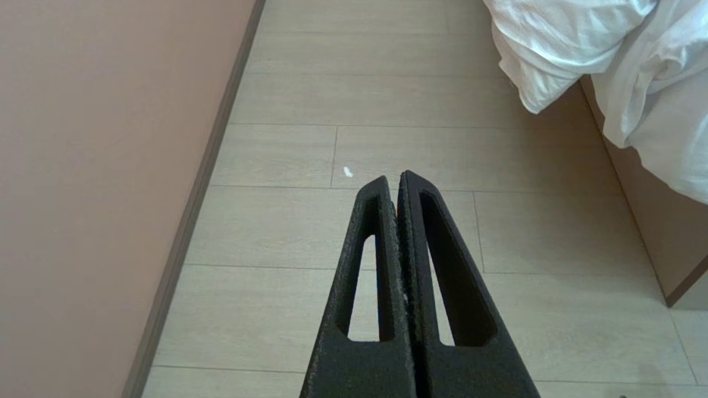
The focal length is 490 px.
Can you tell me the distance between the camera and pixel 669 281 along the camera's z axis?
0.83 m

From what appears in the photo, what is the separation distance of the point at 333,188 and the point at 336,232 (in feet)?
0.37

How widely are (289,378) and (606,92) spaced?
0.62m

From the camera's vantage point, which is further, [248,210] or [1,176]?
[248,210]

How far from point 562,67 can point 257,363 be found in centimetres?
62.3

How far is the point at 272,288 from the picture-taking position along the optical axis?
88.2cm

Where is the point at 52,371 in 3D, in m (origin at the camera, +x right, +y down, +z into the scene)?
(-0.354, 0.202, 0.568)

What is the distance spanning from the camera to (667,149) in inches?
22.85

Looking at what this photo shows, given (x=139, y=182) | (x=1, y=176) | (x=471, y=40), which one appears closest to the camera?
(x=1, y=176)

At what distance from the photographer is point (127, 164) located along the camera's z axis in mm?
738

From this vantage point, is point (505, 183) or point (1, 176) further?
point (505, 183)

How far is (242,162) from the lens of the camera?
42.65 inches

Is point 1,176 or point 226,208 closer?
point 1,176

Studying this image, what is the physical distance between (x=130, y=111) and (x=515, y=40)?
558 millimetres

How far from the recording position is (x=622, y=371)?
771mm

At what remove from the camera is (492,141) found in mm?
1117

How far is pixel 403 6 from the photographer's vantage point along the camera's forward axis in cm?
150.2

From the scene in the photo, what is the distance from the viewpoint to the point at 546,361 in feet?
2.58

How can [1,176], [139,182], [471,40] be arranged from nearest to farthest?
[1,176] < [139,182] < [471,40]

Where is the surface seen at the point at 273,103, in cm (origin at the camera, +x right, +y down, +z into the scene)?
(-19.7, -23.2, 121.5)

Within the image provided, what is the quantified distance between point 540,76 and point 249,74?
0.84 m

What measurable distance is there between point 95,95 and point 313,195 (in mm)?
467

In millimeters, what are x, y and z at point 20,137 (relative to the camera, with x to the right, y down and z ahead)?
(-349, -64, 513)
